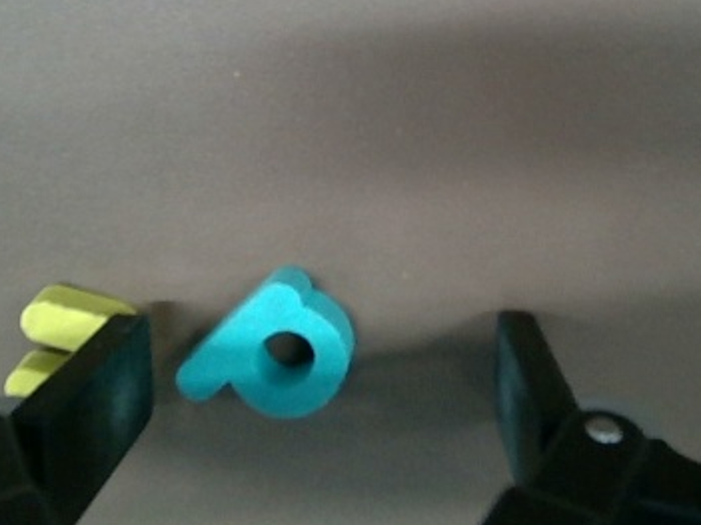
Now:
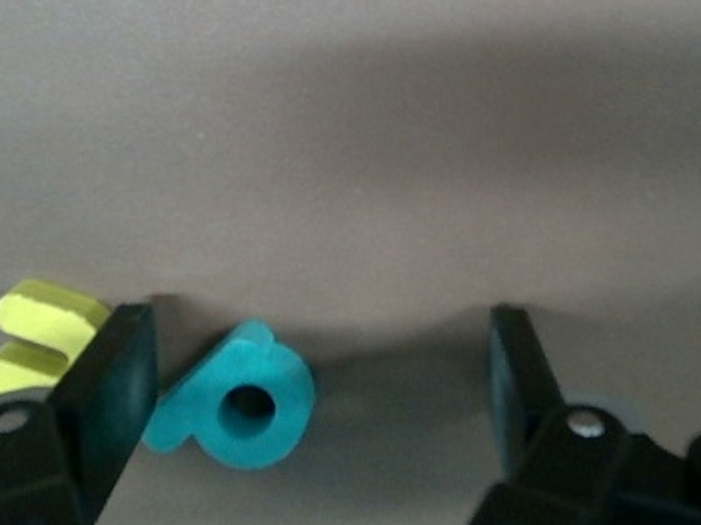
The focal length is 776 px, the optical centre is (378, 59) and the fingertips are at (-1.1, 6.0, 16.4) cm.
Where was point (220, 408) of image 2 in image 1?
[258, 354]
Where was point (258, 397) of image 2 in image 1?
[297, 343]
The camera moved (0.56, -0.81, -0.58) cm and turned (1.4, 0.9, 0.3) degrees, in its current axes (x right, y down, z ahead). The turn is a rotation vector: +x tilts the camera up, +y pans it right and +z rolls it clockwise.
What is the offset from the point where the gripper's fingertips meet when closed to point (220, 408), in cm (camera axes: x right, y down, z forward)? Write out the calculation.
Match in image 1: (258, 354)
Lens distortion: small
Without the rotation = (258, 354) rotated by (-1.4, -0.9, -0.3) degrees = (246, 377)
Disparity in y = 377 - 408 = -31 px
Pixels from centre = 377 - 59 = 318 px
Depth = (focal length * move down - pixels from centre * move ahead) / disparity = (776 * (-0.81) - 318 * (-0.58)) / (-31) = (-628.56 - (-184.44)) / (-31) = -444.12 / (-31) = 14.3 cm
Right of the camera = (x - centre x) * depth / focal length = (220 - 378) * 14.3 / 776 = -2.9 cm
Down from the camera = (y - centre y) * depth / focal length = (408 - 59) * 14.3 / 776 = 6.4 cm
Offset = (right, down, depth) - fingertips = (-2.9, 6.4, 14.3) - (-1.1, 6.0, 16.4) = (-1.8, 0.4, -2.1) cm
Would the fingertips close on that exact spot? yes
